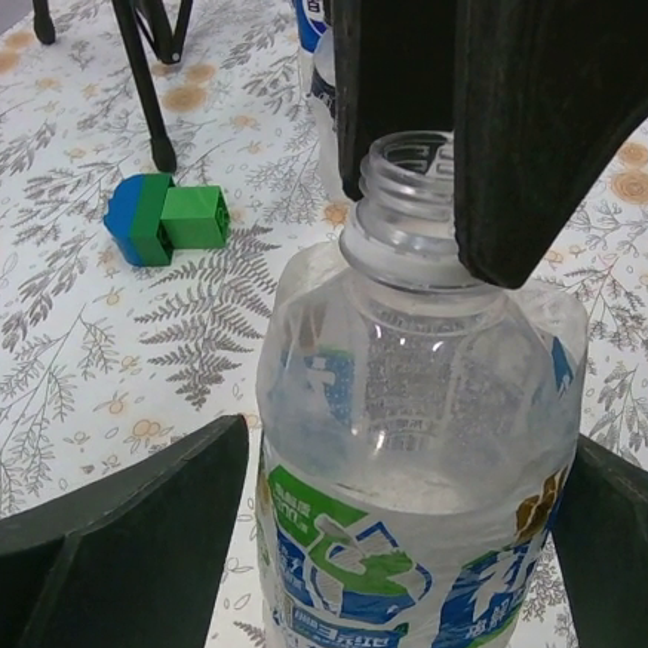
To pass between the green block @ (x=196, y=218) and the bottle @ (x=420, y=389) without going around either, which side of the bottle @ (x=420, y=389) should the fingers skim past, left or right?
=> Left.
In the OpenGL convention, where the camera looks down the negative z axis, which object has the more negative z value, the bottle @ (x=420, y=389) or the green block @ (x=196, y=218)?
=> The green block.
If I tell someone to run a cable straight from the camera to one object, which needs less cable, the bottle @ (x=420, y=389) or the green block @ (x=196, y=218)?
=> The bottle.
